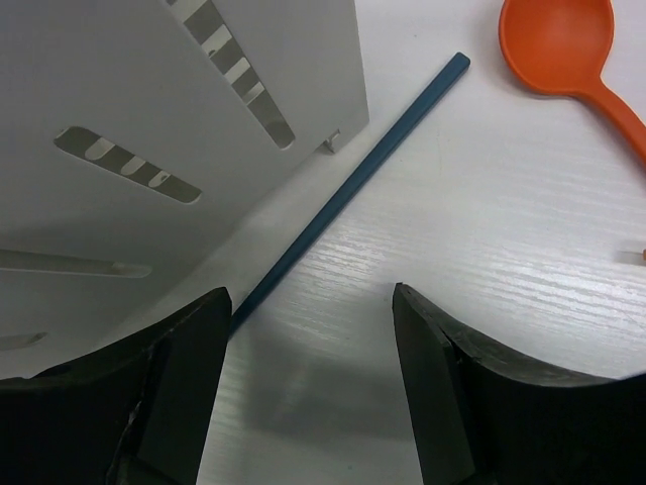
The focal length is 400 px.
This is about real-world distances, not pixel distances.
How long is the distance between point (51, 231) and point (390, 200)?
0.366 feet

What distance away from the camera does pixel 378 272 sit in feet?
0.506

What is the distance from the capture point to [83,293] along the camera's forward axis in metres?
0.113

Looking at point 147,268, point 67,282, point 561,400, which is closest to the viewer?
point 561,400

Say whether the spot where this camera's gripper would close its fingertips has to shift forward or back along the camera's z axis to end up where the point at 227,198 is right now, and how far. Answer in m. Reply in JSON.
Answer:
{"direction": "back", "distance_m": 0.020}

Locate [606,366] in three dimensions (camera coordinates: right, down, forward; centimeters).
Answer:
(9.8, 4.2, 13.7)

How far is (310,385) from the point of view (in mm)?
154

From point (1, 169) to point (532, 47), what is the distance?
0.531 feet

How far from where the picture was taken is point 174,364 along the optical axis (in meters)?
0.094

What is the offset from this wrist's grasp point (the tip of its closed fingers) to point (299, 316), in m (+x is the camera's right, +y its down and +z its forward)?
(-0.005, 0.009, 0.008)

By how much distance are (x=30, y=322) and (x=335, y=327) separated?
0.318 feet

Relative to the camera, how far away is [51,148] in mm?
69

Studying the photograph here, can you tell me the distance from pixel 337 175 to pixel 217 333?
7.6 centimetres

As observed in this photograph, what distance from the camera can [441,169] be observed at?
155 millimetres

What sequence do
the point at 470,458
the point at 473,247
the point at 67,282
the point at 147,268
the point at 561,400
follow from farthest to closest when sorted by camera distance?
1. the point at 473,247
2. the point at 147,268
3. the point at 67,282
4. the point at 470,458
5. the point at 561,400

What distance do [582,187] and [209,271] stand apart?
0.148m

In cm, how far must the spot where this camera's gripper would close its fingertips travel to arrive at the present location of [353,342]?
2.4

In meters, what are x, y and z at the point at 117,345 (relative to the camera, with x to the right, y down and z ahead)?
(-0.048, 0.023, 0.092)

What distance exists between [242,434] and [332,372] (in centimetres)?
4.4

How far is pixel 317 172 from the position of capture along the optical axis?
162mm

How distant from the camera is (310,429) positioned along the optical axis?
152 millimetres

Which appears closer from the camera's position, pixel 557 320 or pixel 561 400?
pixel 561 400

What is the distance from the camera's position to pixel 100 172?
0.267ft

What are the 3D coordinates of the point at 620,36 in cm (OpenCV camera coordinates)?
(11.1, -7.9, 14.9)

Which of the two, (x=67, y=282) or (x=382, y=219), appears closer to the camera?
(x=67, y=282)

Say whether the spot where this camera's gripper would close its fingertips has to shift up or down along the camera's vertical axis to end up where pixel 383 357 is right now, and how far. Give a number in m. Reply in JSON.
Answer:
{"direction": "down", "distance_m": 0.023}

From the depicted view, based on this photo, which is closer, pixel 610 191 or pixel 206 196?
pixel 206 196
